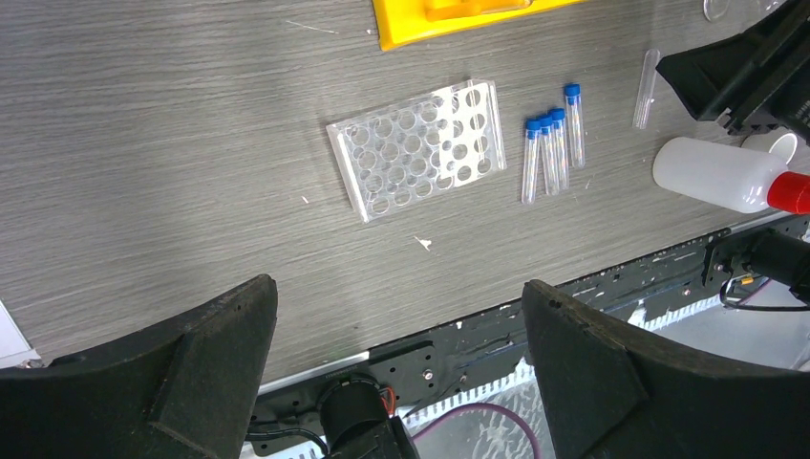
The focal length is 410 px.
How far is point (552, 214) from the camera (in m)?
0.44
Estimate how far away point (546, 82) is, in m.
0.38
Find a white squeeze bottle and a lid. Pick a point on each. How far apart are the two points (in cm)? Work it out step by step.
White squeeze bottle: pixel (740, 179), depth ≈ 38.3 cm
Lid: pixel (788, 193), depth ≈ 35.7 cm
Offset in the image plane ≈ 2.6 cm
Depth offset = 38.3 - 35.7 = 2.6 cm
Distance = √(offset in the image plane² + depth offset²) = √(2.6² + 2.6²) = 3.7 cm
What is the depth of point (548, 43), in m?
0.36
